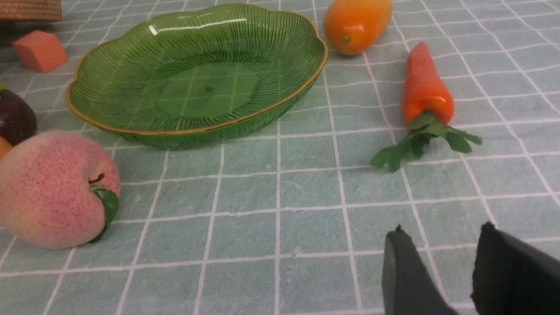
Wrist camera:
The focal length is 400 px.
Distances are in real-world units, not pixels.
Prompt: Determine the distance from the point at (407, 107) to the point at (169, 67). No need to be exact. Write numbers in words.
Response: Twenty-eight centimetres.

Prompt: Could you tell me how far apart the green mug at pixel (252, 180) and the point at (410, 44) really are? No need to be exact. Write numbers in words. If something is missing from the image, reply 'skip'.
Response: skip

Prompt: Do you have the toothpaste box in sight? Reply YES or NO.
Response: NO.

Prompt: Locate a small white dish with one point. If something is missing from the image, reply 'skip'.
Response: skip

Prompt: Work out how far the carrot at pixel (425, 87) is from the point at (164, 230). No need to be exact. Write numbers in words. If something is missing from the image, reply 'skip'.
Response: Twenty-three centimetres.

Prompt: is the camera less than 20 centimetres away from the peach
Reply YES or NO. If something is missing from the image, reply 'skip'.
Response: NO.

